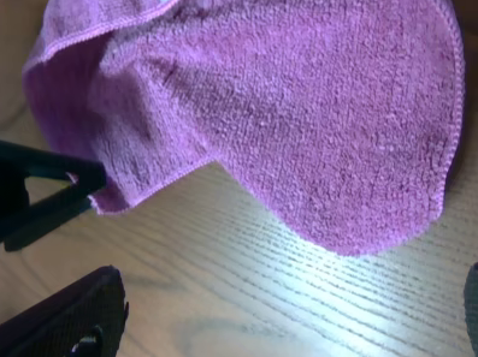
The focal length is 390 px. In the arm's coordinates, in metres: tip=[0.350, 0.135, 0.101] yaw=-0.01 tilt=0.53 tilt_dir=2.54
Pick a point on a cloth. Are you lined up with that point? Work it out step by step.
Cloth: pixel (282, 76)
Where the gripper would land: (378, 205)
Offset right in the image ≈ -0.057 m
Offset up in the image ≈ 0.059 m
Image right, in the arm's axes = (cos(yaw), sin(yaw)) = (cos(-0.01), sin(-0.01)) = (1.000, -0.010)
Image up, in the arm's axes = (-sin(yaw), cos(yaw)) = (0.010, 1.000)
Move = offset right × image right + offset up × image up = -0.057 × (1.000, -0.010) + 0.059 × (0.010, 1.000) = (-0.056, 0.060) m
New position = tip + move = (0.350, 0.135) + (-0.056, 0.060) = (0.294, 0.195) m
Distance to move = √((-0.056)² + 0.060²) = 0.082 m
Lined up (within 0.02 m)? 0.082 ≥ 0.02, so no
